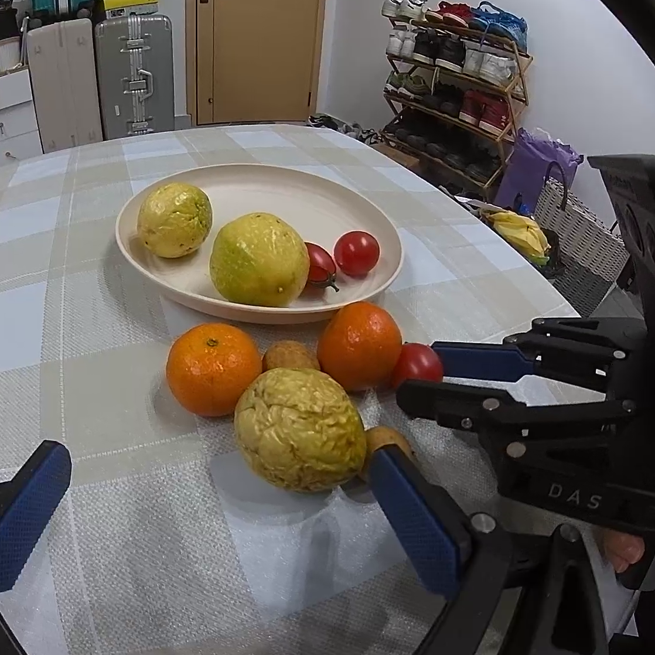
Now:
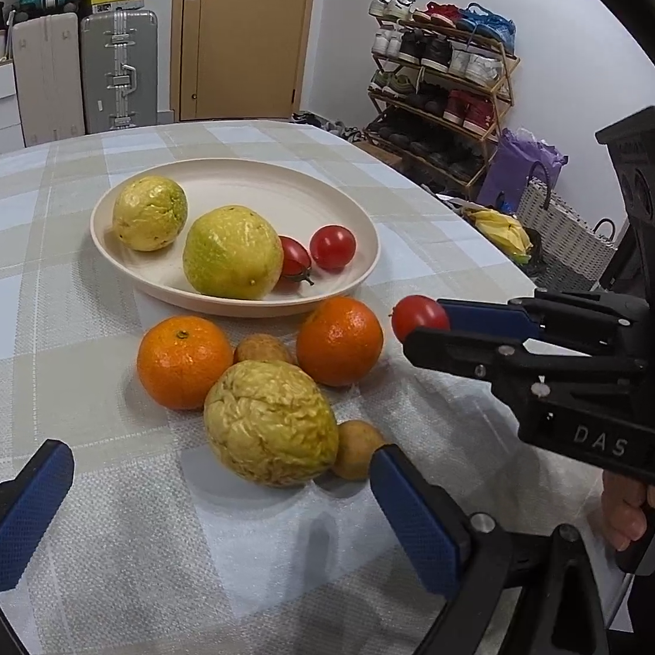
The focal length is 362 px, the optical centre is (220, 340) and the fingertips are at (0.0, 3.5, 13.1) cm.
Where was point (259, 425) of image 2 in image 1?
[291, 433]
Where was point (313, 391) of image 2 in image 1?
[343, 398]
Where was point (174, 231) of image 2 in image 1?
[199, 238]
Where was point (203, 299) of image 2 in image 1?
[231, 306]
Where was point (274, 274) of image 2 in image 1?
[301, 281]
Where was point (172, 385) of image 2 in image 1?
[202, 393]
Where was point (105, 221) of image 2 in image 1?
[130, 228]
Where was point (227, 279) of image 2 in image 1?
[255, 287]
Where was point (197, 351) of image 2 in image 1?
[228, 359]
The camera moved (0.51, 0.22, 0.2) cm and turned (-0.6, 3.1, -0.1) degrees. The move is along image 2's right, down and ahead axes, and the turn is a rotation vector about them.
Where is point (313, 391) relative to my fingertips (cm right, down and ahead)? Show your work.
Same point in image 1: (343, 398)
Lens distortion: small
Without the rotation = (343, 398) rotated by (0.6, -3.1, 0.1) degrees = (321, 393)
Parallax in x = 321 − 313 = 8 px, too small to triangulate
Depth by eye ≈ 14.7 cm
Right of the camera ≈ 3.9 cm
Down from the camera ≈ 2.2 cm
From the fingertips = (right, down, depth) − fingertips = (3.9, 2.2, 14.7) − (0.0, 3.5, 13.1) = (3.9, -1.3, 1.6) cm
If I closed now, would that point be between the fingertips? no
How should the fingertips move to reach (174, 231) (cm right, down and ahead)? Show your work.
Same point in image 1: (199, 238)
Lens distortion: small
Without the rotation = (199, 238) rotated by (0.6, -3.1, 0.1) degrees = (179, 233)
Parallax in x = 179 − 174 = 5 px, too small to triangulate
Depth by eye ≈ 26.7 cm
Right of the camera ≈ -3.5 cm
Down from the camera ≈ -8.3 cm
From the fingertips = (right, down, depth) − fingertips = (-3.5, -8.3, 26.7) − (0.0, 3.5, 13.1) = (-3.5, -11.8, 13.6) cm
If I closed now, would that point be between the fingertips? no
